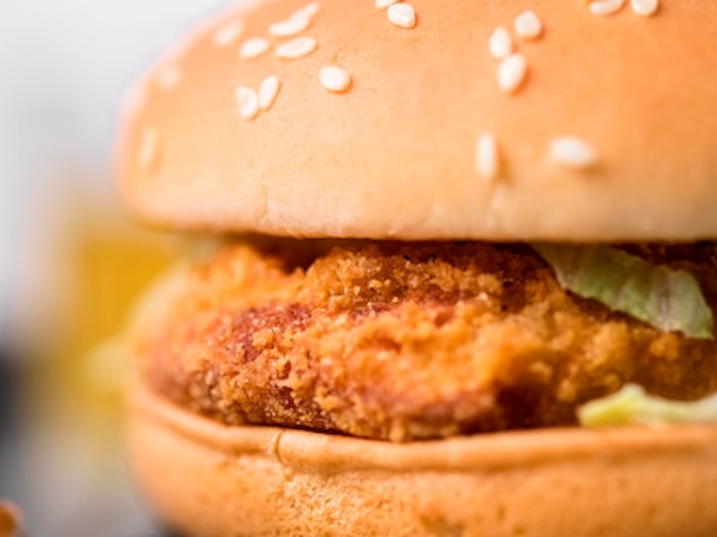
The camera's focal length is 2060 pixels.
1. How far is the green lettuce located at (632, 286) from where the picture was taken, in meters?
It's about 0.206 m away.
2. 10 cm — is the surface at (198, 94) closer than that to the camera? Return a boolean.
False
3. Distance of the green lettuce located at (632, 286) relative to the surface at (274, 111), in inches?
About 1.7 in apart.
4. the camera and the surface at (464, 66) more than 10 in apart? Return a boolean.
False
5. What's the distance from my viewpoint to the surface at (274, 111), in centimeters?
The surface at (274, 111) sits about 21.7 cm away.
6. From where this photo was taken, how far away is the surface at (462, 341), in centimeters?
I'd estimate 20.4 cm.
